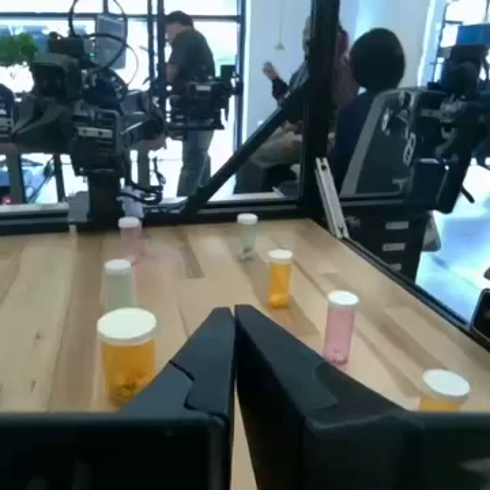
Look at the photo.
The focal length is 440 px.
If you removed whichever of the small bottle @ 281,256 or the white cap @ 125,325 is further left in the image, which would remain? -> The small bottle.
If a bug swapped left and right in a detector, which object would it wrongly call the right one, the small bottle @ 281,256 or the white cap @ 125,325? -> The white cap.
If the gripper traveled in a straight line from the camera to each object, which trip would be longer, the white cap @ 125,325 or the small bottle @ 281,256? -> The small bottle.
